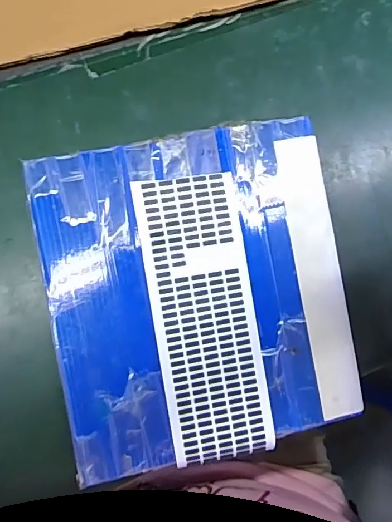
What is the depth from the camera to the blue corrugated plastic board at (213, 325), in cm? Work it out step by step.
Edge pixels: (174, 135), (232, 459)
Physical size across the view ≈ 21.3 cm
Apparent size = √((232 - 174)² + (459 - 135)²) = 329 px
Focal length ≈ 440 px
Distance from the camera = focal length · physical size / apparent size = 440 · 21.3 / 329 = 28.5 cm
